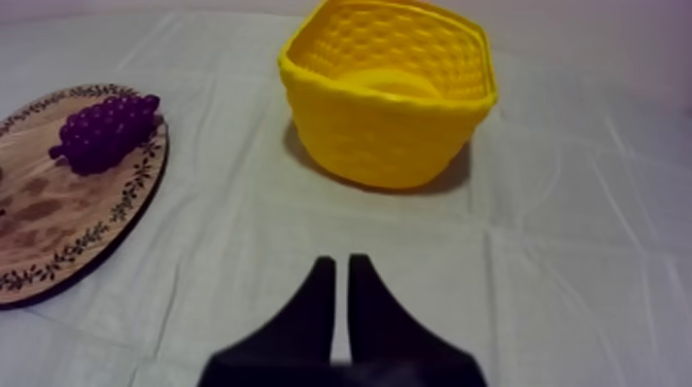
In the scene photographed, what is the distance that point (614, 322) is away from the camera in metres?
0.29

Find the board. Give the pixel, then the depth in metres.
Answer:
(42, 226), 0.284 metres

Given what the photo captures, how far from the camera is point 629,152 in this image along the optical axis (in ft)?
1.52

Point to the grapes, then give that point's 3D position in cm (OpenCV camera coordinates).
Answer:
(102, 132), at (-24.0, -5.9, 31.8)

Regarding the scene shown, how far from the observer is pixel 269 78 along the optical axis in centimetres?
46.6

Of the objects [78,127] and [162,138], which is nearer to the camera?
[78,127]

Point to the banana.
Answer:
(386,81)

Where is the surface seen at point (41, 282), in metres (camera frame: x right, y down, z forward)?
(-0.253, 0.071, 0.241)

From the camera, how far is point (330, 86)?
0.28 m

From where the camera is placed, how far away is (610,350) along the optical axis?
27.1 centimetres

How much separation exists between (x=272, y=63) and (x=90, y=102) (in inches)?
9.47

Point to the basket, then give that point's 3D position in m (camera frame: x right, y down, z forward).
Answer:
(381, 144), at (0.019, -0.039, 0.310)

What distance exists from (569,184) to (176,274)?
401 mm

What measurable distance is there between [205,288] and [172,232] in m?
0.06

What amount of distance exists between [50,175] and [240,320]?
0.27m

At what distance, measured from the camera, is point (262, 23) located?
1.859 ft

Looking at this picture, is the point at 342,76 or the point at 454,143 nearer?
the point at 454,143

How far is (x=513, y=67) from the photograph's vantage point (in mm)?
564

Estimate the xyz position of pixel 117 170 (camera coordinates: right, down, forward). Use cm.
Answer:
(-23.0, -2.3, 33.4)

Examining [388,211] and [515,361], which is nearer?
[515,361]

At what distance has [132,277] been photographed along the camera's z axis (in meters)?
0.27
